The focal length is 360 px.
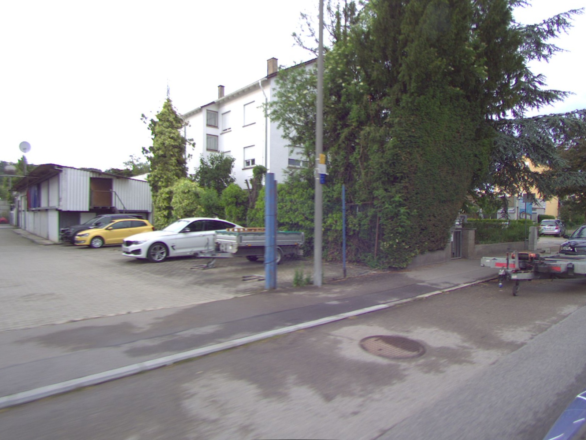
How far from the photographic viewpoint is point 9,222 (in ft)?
177

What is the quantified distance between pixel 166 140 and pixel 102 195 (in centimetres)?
591

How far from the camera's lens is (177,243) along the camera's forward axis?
41.9 feet

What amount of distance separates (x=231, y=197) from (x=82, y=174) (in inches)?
496

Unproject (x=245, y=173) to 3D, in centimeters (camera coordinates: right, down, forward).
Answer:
(-321, -298, 2446)

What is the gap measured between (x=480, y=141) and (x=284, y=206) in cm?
712

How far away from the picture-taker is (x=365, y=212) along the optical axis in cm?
1135

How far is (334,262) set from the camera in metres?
11.6

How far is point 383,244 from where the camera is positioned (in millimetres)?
10000

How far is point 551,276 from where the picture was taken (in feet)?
25.1

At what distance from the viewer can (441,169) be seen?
1056 cm

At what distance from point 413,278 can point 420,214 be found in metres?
2.26

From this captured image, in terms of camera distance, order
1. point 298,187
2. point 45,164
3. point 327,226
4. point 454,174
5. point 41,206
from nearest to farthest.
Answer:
1. point 454,174
2. point 327,226
3. point 298,187
4. point 45,164
5. point 41,206

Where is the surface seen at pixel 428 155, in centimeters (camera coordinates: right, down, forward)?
(377, -171, 1002)

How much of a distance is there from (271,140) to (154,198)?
27.1 feet

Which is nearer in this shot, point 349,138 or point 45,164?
point 349,138

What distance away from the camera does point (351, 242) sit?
1200 centimetres

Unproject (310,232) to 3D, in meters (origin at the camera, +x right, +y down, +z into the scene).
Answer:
(0.65, 0.43, 13.18)

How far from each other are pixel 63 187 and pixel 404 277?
2217 cm

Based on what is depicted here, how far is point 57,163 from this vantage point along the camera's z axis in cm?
2242

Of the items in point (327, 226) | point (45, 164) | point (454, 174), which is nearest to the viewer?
point (454, 174)

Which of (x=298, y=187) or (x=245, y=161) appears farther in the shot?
(x=245, y=161)

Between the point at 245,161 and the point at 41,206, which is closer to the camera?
the point at 245,161
